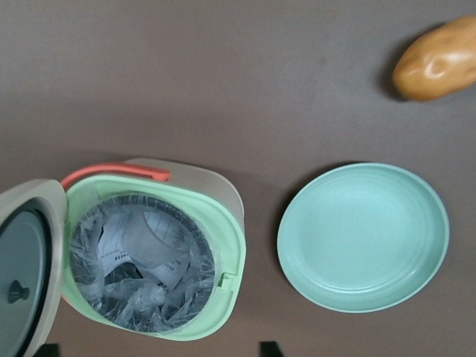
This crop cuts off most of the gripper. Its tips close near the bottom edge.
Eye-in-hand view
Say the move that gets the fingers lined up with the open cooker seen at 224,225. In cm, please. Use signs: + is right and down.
4.3, -2.5

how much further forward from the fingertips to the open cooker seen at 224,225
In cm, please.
16.7

